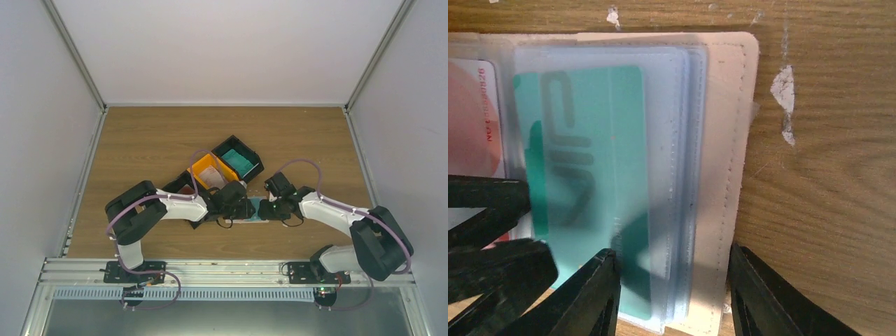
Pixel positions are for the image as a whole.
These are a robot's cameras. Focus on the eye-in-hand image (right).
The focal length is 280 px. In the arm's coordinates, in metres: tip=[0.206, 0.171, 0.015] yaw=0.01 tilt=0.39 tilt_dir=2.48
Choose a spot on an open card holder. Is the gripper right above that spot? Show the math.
Open card holder: pixel (724, 140)
Going straight down, the gripper lands at: (674, 263)
Error right in the image ≈ 0.016 m
Error up in the image ≈ 0.044 m
Image right, in the arm's axes = (cos(yaw), sin(yaw)) = (cos(0.01), sin(0.01)) = (1.000, 0.010)
Image up, in the arm's axes = (-sin(yaw), cos(yaw)) = (-0.010, 1.000)
Move = error right × image right + error up × image up = 0.016 × (1.000, 0.010) + 0.044 × (-0.010, 1.000) = (0.016, 0.044) m
New position = tip + move = (0.206, 0.171) + (0.016, 0.044) = (0.222, 0.215) m
Length of the move = √(0.016² + 0.044²) = 0.047 m
Lined up (within 0.02 m)? 0.047 ≥ 0.02, so no
